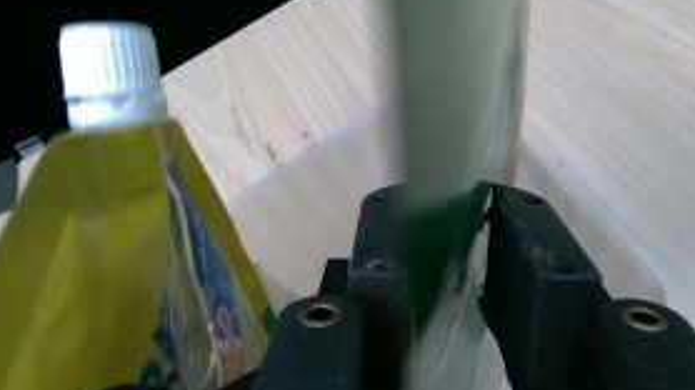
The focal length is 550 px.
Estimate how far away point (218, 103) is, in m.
0.374
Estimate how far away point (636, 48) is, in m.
0.324
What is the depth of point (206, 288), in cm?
15.6
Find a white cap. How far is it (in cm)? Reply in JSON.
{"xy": [111, 73], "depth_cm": 11.5}
